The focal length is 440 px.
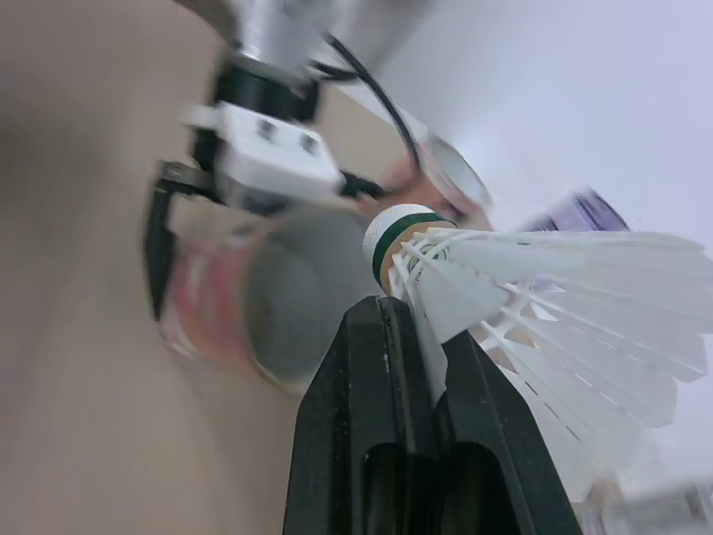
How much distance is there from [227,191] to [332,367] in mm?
127

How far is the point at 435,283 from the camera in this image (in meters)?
0.082

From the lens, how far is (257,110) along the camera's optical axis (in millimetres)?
201

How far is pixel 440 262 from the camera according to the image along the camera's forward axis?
0.084m

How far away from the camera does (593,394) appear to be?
10.5 cm

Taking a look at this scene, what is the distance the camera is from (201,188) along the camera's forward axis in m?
0.202

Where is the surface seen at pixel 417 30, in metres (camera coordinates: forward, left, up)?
(0.866, -0.116, 0.477)

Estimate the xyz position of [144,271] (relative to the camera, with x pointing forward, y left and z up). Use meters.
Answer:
(0.249, 0.123, -0.001)

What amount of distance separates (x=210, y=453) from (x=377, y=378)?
0.635ft

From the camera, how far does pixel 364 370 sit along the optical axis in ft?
0.216

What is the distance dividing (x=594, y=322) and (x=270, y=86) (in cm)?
17.7

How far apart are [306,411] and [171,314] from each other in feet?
0.564

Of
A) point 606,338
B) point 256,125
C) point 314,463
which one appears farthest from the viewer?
point 256,125

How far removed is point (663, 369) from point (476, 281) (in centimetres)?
5.2

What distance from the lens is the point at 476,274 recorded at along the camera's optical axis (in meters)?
0.081

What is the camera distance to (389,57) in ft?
2.981

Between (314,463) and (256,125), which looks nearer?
(314,463)

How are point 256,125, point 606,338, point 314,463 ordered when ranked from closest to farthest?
point 314,463, point 606,338, point 256,125

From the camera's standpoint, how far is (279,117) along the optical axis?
208 mm

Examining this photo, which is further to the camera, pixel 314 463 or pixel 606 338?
pixel 606 338

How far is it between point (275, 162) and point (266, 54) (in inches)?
3.02

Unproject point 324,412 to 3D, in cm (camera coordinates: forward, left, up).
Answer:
(6.3, 0.5, -2.1)
